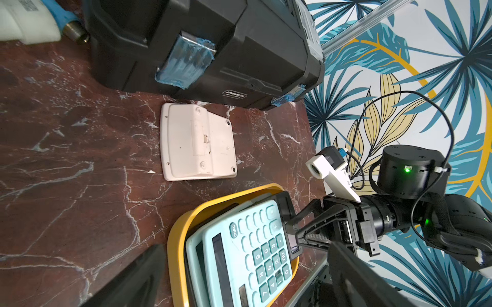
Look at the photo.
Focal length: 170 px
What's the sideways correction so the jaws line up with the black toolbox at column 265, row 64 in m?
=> 0.030 meters right.
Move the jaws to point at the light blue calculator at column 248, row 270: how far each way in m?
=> 0.004 meters right, 0.139 meters down.
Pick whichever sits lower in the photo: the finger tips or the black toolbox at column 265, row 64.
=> The finger tips.
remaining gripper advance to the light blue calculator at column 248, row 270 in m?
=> 0.072 meters.
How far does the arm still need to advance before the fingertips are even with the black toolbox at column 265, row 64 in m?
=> 0.229 meters.
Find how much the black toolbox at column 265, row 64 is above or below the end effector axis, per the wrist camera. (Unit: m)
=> 0.082 meters up.
